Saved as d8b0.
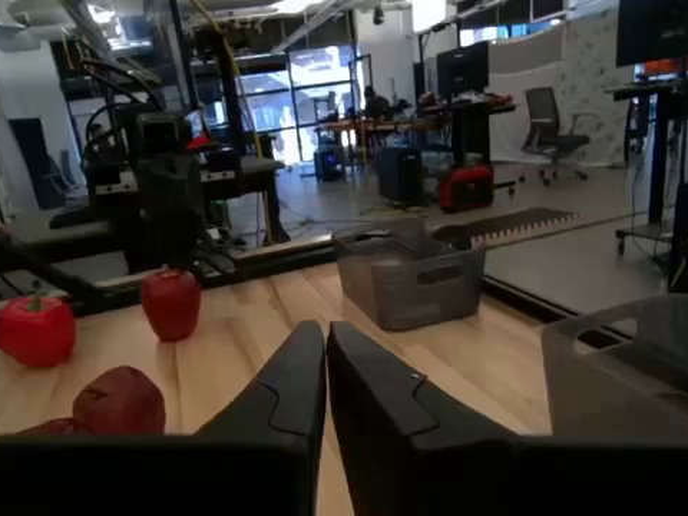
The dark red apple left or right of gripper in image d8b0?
left
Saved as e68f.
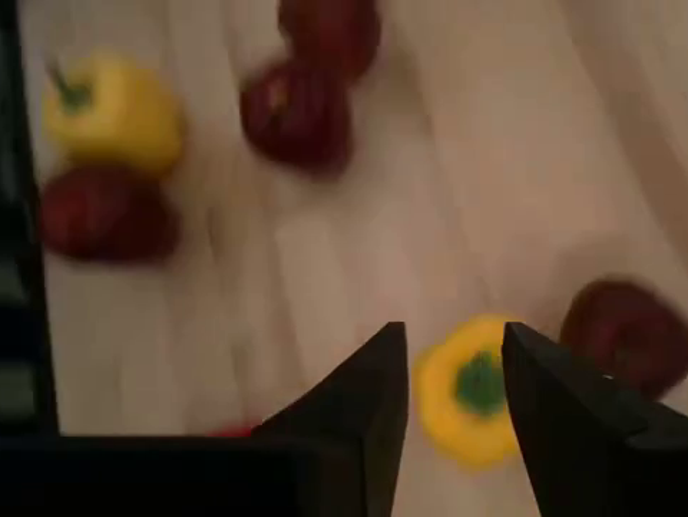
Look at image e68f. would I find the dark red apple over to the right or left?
left
